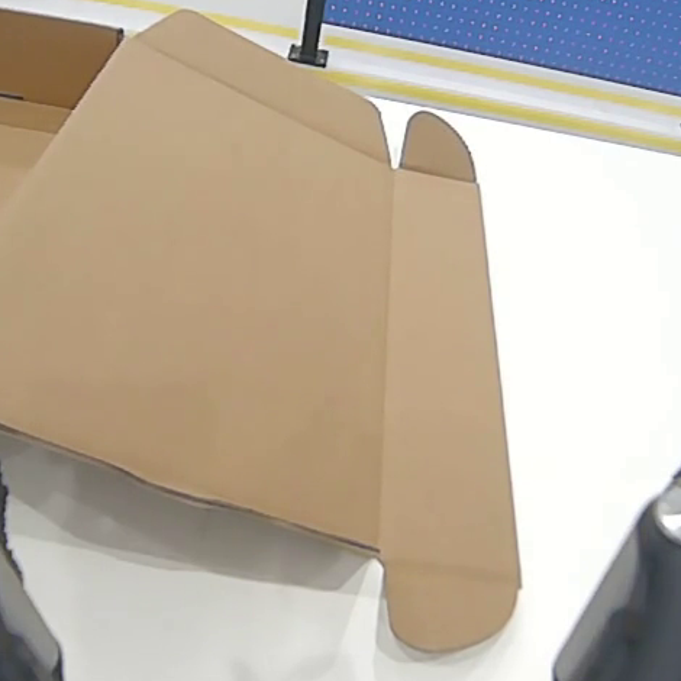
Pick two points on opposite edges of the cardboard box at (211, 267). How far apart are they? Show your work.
Physical size: about 27.2 cm
Edges: (32, 172), (503, 423)
Apparent size = sqrt((503 - 32)^2 + (423 - 172)^2) = 534 px
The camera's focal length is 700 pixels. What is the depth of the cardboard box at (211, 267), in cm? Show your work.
Distance = focal length * physical size / apparent size = 700 * 27.2 / 534 = 35.7 cm
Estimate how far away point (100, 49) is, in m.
0.468
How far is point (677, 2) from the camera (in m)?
2.219
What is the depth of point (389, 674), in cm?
27.1
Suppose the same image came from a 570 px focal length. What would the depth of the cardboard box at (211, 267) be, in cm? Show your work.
Distance = focal length * physical size / apparent size = 570 * 27.2 / 534 = 29.0 cm
